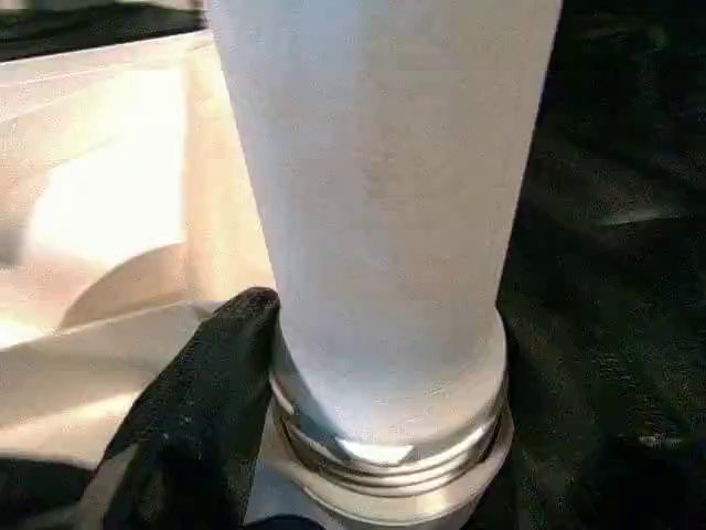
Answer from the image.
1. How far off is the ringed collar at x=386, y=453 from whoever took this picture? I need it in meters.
0.079m.
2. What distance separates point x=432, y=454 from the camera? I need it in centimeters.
7.9cm.
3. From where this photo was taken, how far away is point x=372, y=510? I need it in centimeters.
8.3cm.
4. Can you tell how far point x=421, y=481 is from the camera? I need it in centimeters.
8.1cm.
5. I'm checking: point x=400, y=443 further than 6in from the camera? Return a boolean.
False
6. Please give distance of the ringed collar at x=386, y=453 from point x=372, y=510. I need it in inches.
0.5in.
